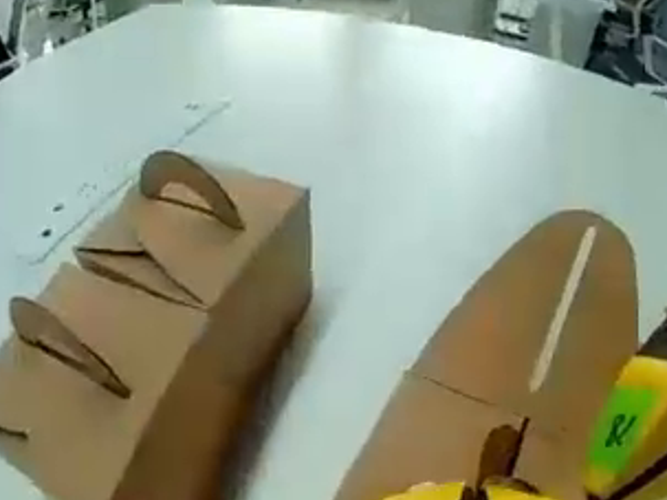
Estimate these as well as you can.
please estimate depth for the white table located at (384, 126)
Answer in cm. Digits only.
47.7

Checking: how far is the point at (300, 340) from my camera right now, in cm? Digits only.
27.9

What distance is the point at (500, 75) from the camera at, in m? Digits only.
0.624

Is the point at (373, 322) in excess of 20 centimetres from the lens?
yes

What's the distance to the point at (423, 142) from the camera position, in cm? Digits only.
45.5

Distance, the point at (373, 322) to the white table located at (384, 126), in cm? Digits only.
25.9

